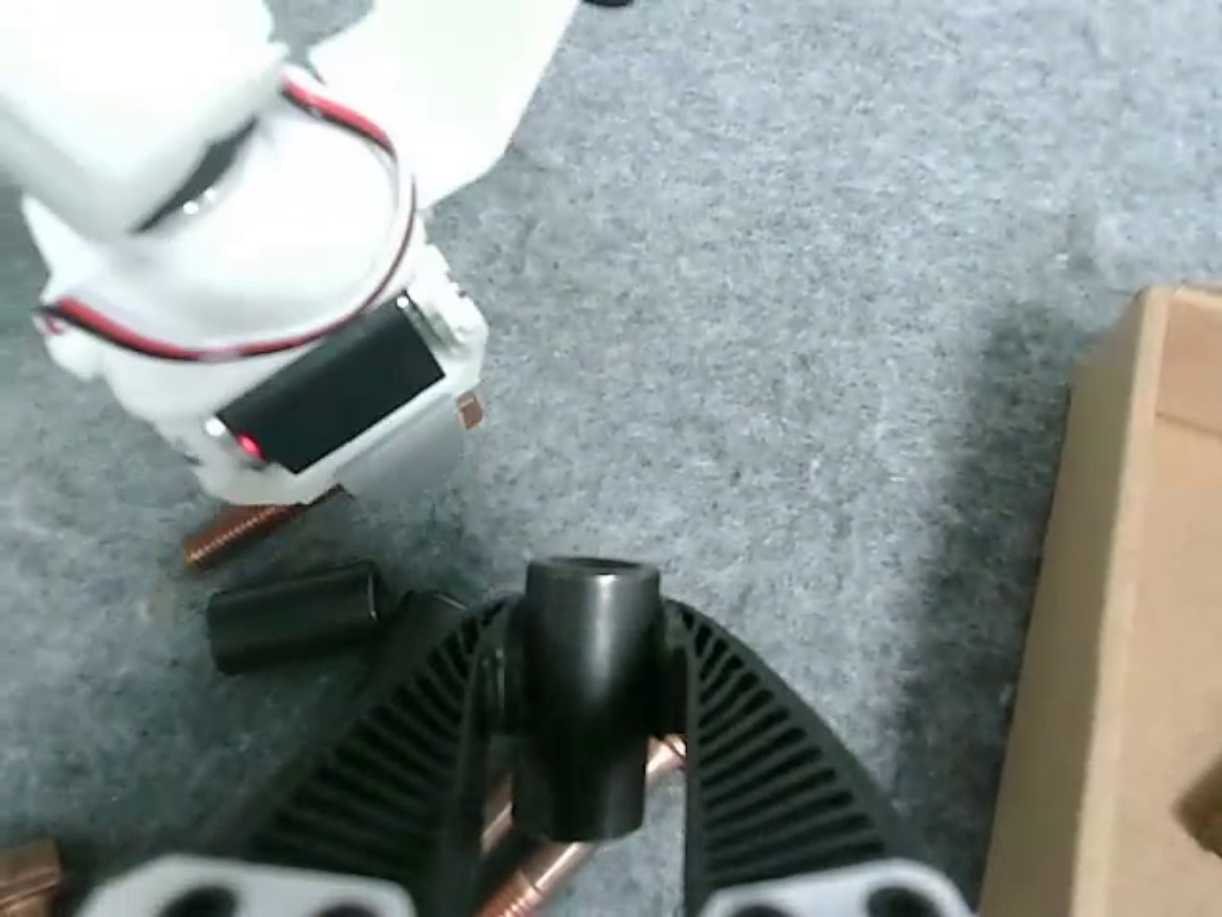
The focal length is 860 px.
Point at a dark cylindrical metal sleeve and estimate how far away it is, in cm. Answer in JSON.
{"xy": [319, 612], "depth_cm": 17.6}
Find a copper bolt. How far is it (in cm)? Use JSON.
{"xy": [537, 879], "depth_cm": 15.9}
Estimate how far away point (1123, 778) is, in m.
0.179
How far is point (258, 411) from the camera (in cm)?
12.6
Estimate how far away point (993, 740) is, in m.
0.182
